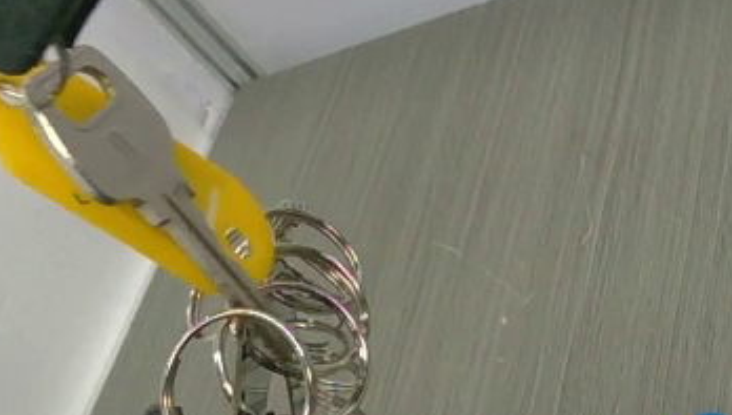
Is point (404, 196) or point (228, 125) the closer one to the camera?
point (404, 196)

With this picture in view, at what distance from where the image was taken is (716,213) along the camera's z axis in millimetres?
503

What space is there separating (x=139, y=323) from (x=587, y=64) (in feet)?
1.334

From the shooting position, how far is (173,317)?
739 mm

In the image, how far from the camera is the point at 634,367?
47.0cm

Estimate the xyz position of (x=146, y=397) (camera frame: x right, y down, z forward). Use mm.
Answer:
(-174, 149, 692)

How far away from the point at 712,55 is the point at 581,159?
0.091 metres

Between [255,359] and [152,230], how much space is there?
0.026 metres

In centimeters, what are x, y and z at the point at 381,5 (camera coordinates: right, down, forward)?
(0.9, -17.3, 82.6)

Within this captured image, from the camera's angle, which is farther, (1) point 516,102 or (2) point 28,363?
(2) point 28,363

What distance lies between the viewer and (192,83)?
2.985 feet

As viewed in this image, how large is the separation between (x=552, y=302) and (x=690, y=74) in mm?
161

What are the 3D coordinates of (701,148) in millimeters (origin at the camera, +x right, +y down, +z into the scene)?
(180, -30, 535)

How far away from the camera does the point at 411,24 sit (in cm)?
81.5

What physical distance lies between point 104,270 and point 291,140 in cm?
20.3

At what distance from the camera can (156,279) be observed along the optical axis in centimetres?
78.8

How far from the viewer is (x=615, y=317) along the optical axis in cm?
49.6

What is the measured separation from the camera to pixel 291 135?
2.624 feet

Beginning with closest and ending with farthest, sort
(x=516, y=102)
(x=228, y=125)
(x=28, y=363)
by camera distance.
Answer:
(x=516, y=102)
(x=28, y=363)
(x=228, y=125)

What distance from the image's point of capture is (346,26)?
2.814 ft

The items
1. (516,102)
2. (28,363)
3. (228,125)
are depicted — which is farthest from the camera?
(228,125)

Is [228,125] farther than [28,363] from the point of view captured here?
Yes

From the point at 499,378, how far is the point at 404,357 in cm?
7.0
